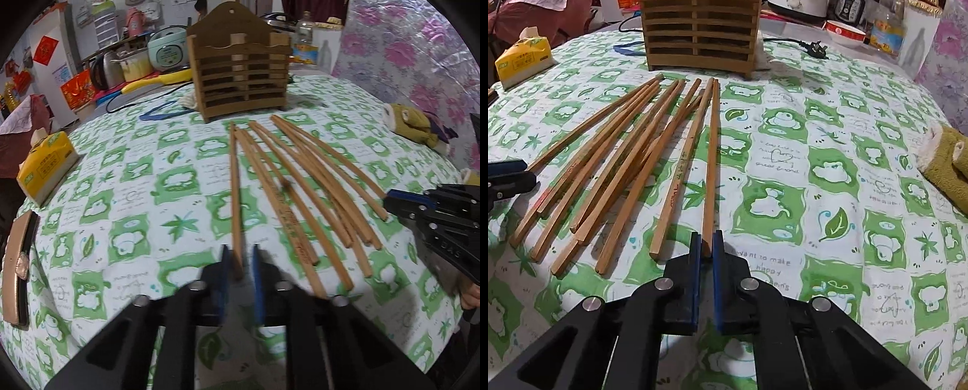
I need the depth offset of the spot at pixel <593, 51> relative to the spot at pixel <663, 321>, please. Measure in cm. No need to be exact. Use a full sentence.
The range offset of the spot at pixel <593, 51> beyond the spot at pixel <663, 321> is 26 cm.
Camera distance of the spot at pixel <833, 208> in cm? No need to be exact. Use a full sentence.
From the viewpoint of this photo, the spot at pixel <833, 208> is 15 cm away.
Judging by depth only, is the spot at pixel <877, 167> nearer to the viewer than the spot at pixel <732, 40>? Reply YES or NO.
YES.
